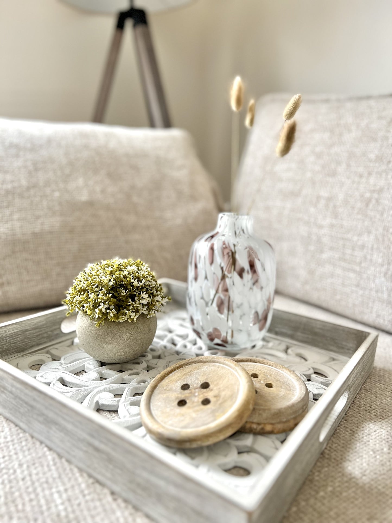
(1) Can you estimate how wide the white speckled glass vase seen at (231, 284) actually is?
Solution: 9.7 centimetres
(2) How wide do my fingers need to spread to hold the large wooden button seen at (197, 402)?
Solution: 10.1 centimetres
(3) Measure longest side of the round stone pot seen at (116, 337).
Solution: 7.8 centimetres
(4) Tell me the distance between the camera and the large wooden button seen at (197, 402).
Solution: 49.0 centimetres
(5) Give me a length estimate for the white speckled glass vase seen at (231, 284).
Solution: 15.2 centimetres
